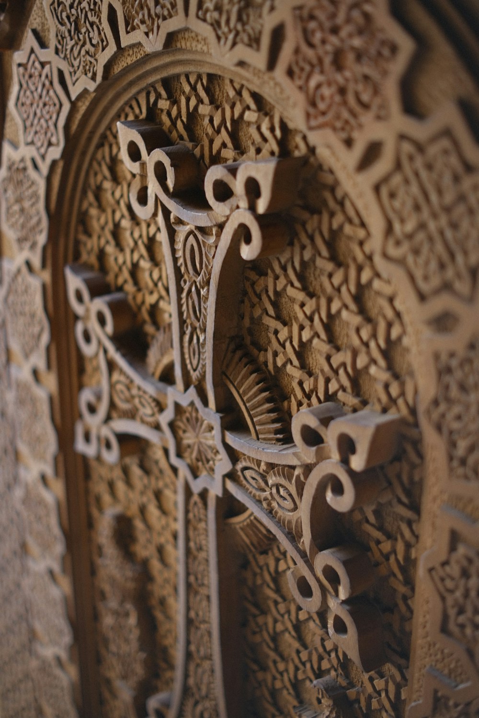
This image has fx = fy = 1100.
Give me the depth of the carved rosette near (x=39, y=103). 1.037 m
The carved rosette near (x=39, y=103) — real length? 0.135 m
